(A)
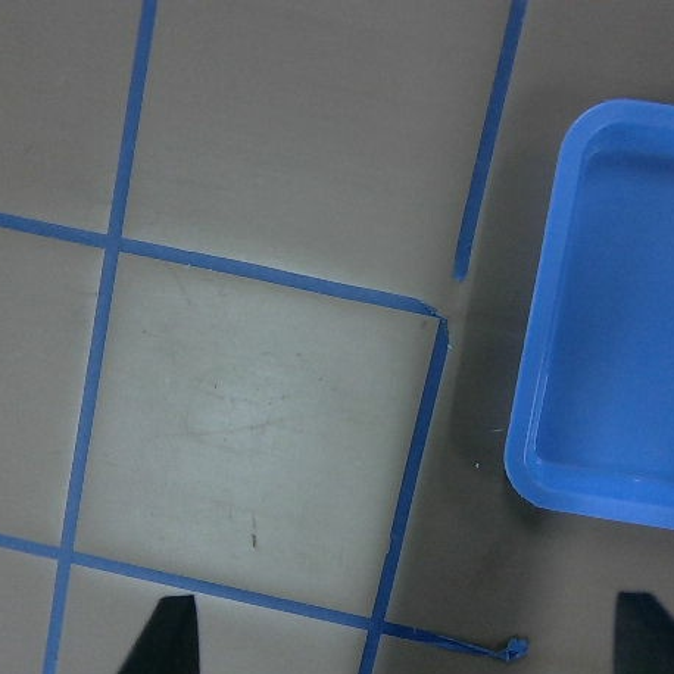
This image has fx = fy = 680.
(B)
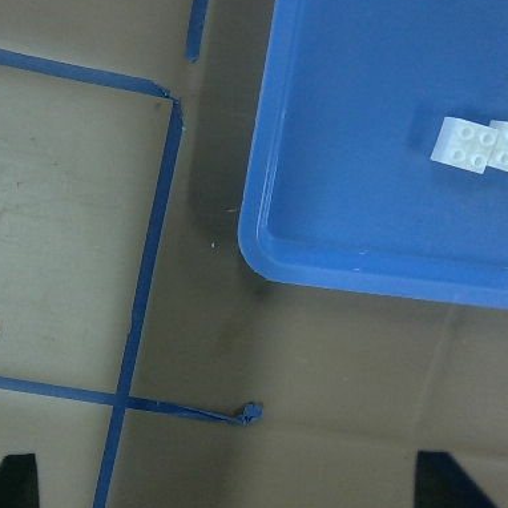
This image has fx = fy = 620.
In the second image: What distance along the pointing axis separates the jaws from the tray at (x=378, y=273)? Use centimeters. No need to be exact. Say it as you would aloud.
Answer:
Twenty-eight centimetres.
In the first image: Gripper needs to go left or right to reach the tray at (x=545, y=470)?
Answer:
Right.
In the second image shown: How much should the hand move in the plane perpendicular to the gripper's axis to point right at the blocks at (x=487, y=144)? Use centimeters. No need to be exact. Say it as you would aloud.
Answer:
Right by twenty centimetres, up by nine centimetres.
